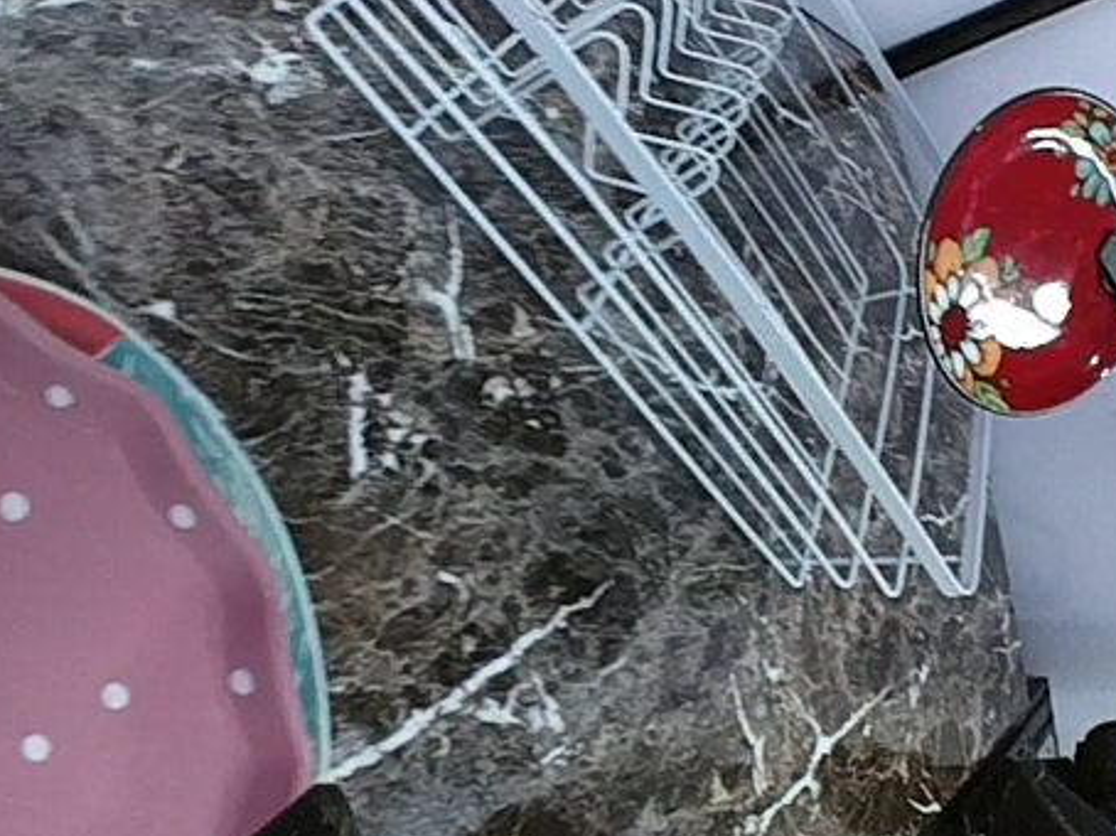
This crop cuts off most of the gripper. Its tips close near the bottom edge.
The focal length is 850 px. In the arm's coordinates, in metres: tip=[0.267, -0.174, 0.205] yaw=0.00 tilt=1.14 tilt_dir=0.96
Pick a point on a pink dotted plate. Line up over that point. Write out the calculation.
Pink dotted plate: at (99, 736)
Spot straight below the gripper: (226, 761)
Error right in the picture ≈ -0.033 m
Error up in the picture ≈ 0.002 m
Picture right, in the arm's axes = (cos(yaw), sin(yaw)) = (cos(0.00), sin(0.00)) = (1.000, 0.000)
Picture up, in the arm's axes = (-sin(yaw), cos(yaw)) = (0.000, 1.000)
Move = error right × picture right + error up × picture up = -0.033 × (1.000, 0.000) + 0.002 × (0.000, 1.000) = (-0.033, 0.002) m
Target = tip + move = (0.267, -0.174) + (-0.033, 0.002) = (0.234, -0.172) m
Length of the move = √((-0.033)² + 0.002²) = 0.033 m
Lined up to begin with (within 0.02 m)? 0.033 ≥ 0.02, so no
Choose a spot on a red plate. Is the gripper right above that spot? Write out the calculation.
Red plate: at (1055, 173)
Spot straight below the gripper: (226, 761)
Error right in the picture ≈ 0.260 m
Error up in the picture ≈ 0.248 m
Picture right, in the arm's axes = (cos(yaw), sin(yaw)) = (cos(0.00), sin(0.00)) = (1.000, 0.000)
Picture up, in the arm's axes = (-sin(yaw), cos(yaw)) = (0.000, 1.000)
Move = error right × picture right + error up × picture up = 0.260 × (1.000, 0.000) + 0.248 × (0.000, 1.000) = (0.260, 0.248) m
Target = tip + move = (0.267, -0.174) + (0.260, 0.248) = (0.527, 0.074) m
Length of the move = √(0.260² + 0.248²) = 0.359 m
Lined up (within 0.02 m)? 0.359 ≥ 0.02, so no
